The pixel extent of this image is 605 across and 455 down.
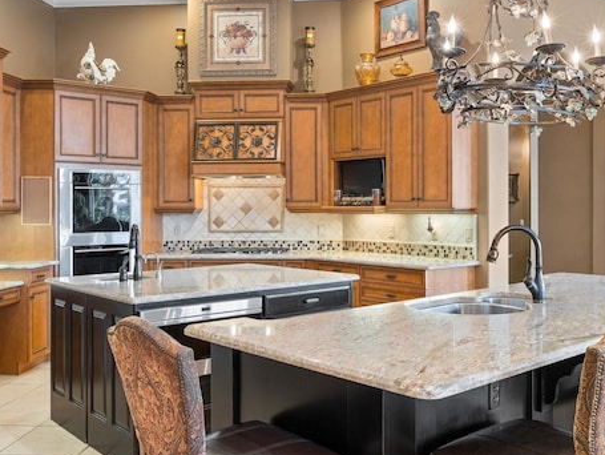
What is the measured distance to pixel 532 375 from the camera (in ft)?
7.49

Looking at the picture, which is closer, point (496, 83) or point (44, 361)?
point (496, 83)

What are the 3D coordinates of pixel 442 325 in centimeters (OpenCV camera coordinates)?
(51, 36, 230)

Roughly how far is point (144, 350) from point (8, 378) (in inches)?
163

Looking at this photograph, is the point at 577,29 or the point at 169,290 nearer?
the point at 169,290

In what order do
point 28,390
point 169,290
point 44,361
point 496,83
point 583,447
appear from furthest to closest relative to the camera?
point 44,361 → point 28,390 → point 169,290 → point 496,83 → point 583,447

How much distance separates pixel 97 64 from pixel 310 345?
5720 millimetres

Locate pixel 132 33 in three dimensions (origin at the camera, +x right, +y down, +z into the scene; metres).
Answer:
(-1.83, -2.09, 6.91)

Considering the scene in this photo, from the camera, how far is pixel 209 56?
649cm

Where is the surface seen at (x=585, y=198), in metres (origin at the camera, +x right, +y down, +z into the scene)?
(2.87, -0.29, 6.21)

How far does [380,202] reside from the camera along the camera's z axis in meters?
5.86

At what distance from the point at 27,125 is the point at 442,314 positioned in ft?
15.4

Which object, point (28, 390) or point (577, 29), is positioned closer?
point (28, 390)

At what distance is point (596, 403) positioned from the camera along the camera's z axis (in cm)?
151

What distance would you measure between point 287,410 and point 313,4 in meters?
5.37

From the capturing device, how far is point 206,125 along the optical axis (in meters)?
6.45

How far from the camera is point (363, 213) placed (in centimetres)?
617

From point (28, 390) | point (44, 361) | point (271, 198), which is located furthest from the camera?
point (271, 198)

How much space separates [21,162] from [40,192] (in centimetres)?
32

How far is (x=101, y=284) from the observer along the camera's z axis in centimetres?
363

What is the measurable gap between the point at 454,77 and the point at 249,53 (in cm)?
424

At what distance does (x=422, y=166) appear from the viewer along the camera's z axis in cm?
541

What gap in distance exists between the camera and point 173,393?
1619mm
